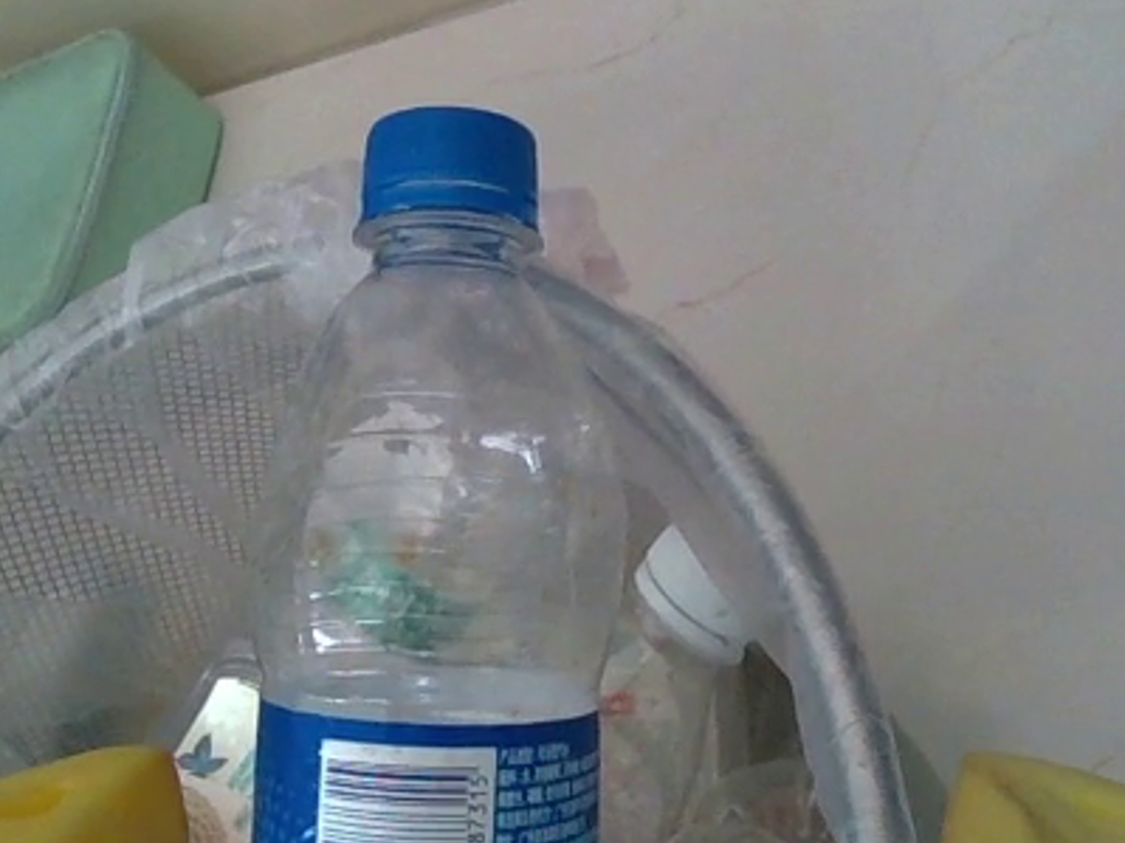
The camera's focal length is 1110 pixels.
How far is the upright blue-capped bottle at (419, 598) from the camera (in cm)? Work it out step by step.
Physical size ≈ 5.6 cm
Edge pixels: (259, 589), (614, 609)
Size in the image = √((614 - 259)² + (609 - 589)²) = 356 px
Distance from the camera = focal length · physical size / size in the image = 1110 · 5.6 / 356 = 17.5 cm
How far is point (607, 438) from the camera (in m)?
0.186
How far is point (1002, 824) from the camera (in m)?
0.082
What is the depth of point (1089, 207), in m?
0.450
